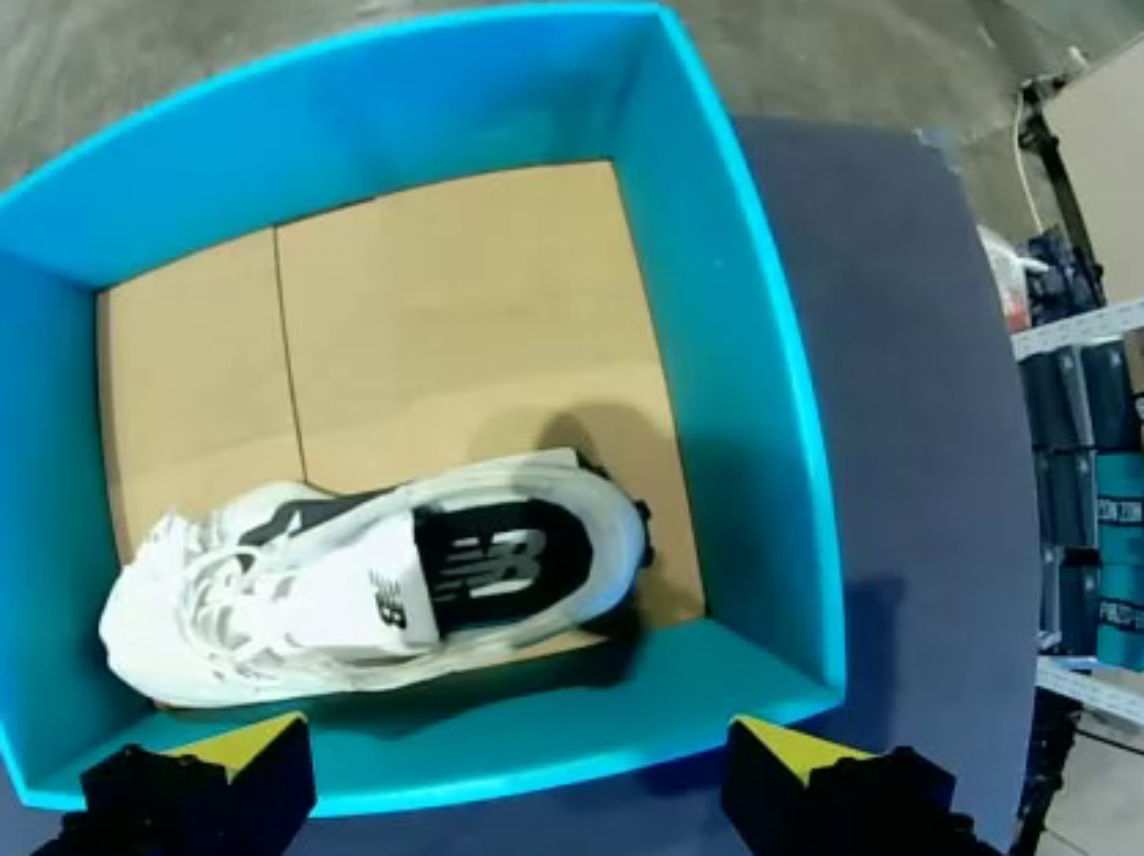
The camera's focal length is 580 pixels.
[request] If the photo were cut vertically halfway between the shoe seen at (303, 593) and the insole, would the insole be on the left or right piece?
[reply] right
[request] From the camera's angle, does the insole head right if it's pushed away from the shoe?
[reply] yes
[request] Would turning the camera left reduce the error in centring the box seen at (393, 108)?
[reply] yes
